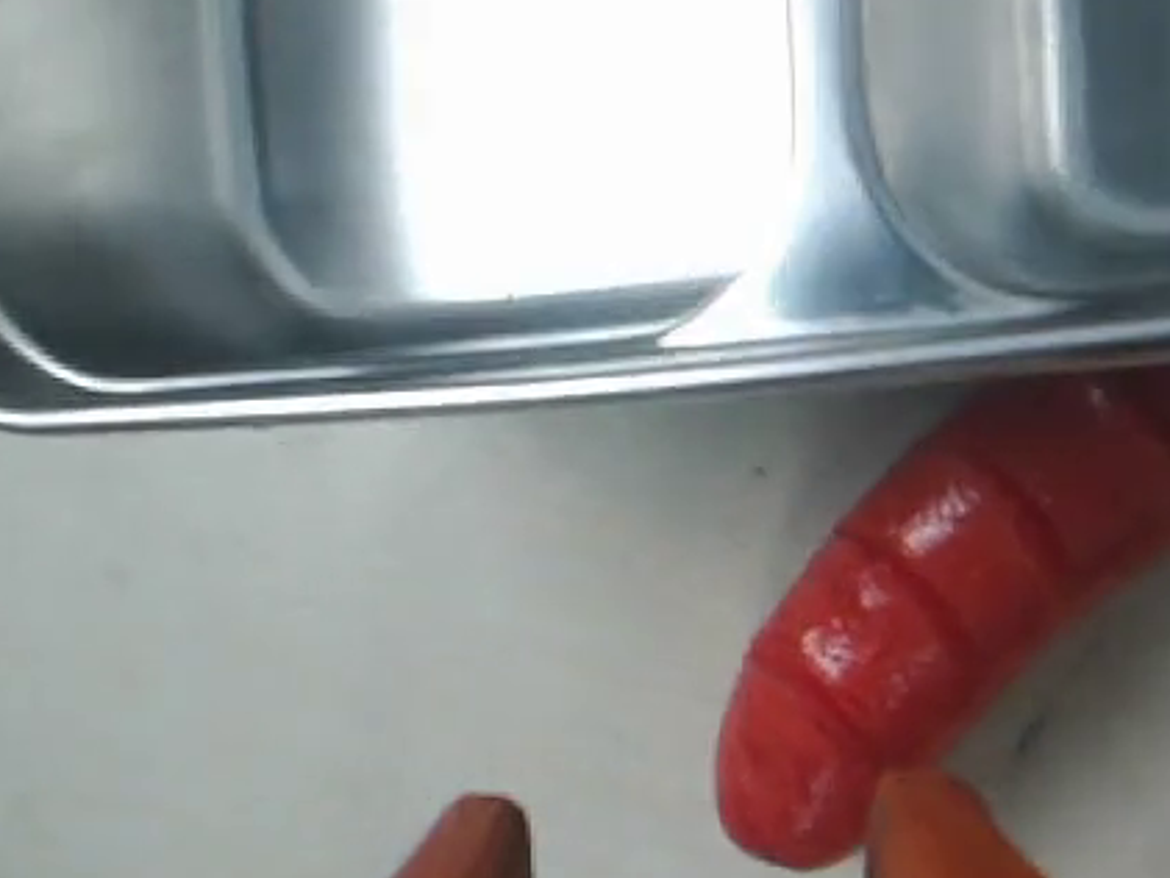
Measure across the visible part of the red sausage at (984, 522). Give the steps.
Physical span ~ 2.5 cm
Edge pixels: (918, 444), (1070, 622)
Span in pixels = sqrt((1070 - 918)**2 + (622 - 444)**2) = 234 px
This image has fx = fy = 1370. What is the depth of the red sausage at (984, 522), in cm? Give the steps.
Distance = focal length * physical span / span in pixels = 1370 * 2.5 / 234 = 14.6 cm
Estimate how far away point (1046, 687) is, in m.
0.171
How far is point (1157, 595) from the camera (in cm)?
16.4
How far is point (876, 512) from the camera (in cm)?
15.4
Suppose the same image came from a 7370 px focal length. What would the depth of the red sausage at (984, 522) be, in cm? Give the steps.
Distance = focal length * physical span / span in pixels = 7370 * 2.5 / 234 = 78.7 cm
